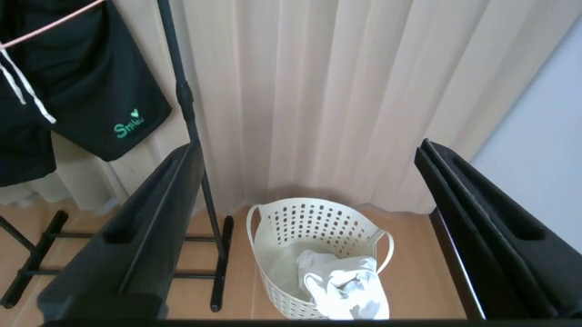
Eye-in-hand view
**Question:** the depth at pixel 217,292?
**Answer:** Roughly 116.7 centimeters.

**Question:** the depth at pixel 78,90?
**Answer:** Roughly 69.3 centimeters.

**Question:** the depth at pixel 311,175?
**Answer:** Roughly 126.0 centimeters.

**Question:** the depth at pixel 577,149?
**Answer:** Roughly 79.0 centimeters.

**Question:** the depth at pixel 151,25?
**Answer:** Roughly 79.2 centimeters.

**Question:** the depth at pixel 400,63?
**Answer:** Roughly 87.4 centimeters.

